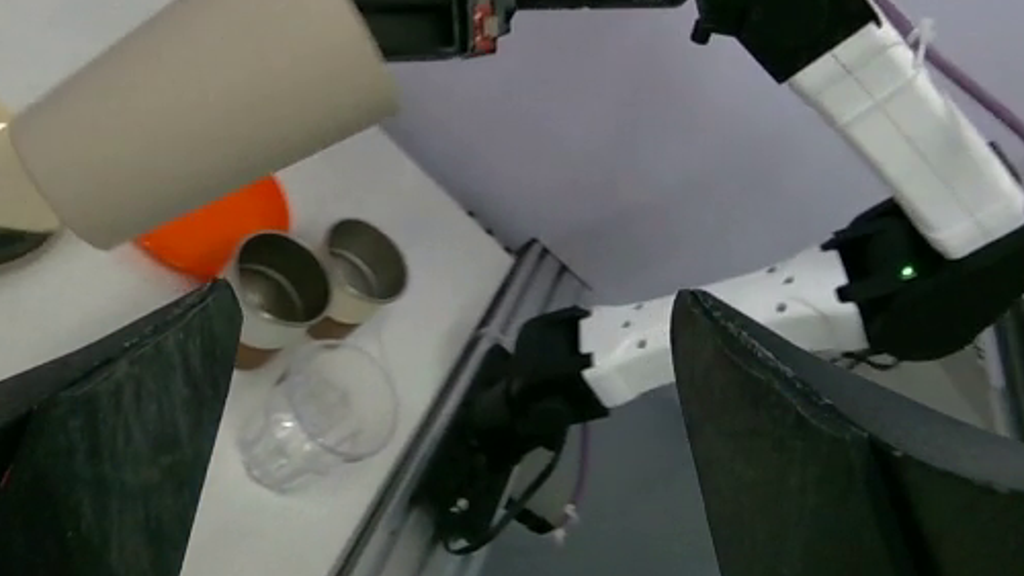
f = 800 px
**If the tall beige cup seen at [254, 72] were pushed directly away from the centre of the photo, which way would it move in the image, right or left?**
left

**Would the NumPy slice img[:, :img.shape[1] // 2] include the tall beige cup?**
yes

